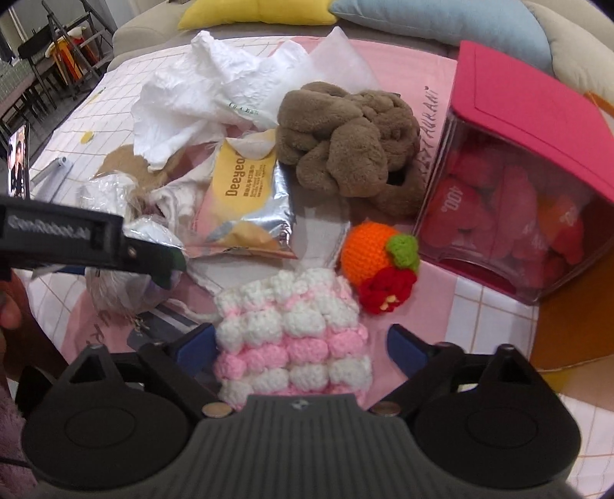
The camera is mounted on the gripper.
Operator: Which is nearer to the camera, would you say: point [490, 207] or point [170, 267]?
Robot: point [490, 207]
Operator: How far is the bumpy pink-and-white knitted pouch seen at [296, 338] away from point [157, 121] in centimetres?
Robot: 21.7
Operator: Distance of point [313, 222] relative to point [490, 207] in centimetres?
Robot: 11.8
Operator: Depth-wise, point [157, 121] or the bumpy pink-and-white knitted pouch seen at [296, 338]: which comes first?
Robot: bumpy pink-and-white knitted pouch seen at [296, 338]
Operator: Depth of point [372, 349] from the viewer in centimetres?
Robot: 16.7
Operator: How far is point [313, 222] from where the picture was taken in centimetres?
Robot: 20.2
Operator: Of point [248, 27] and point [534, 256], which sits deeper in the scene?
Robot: point [248, 27]
